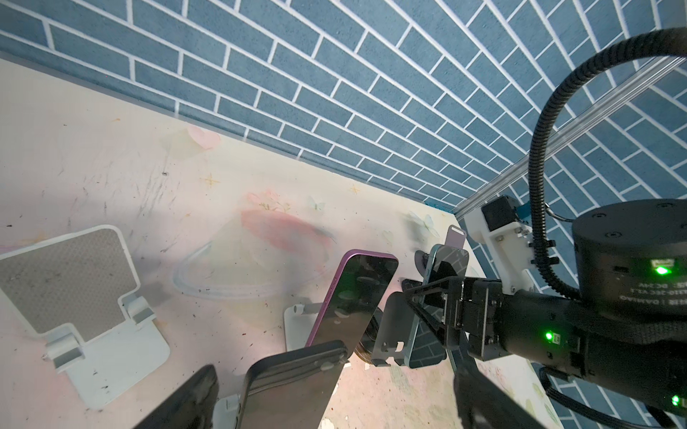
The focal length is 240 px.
**Question:** When painting this scene from back to front, would the purple-edged phone near column 363, row 276 be painted before the dark grey phone near column 290, row 383?
**Answer:** yes

**Question:** To touch the purple-edged phone near column 363, row 276, would the camera have to travel farther than the dark grey phone near column 290, row 383 is from it?
**Answer:** yes

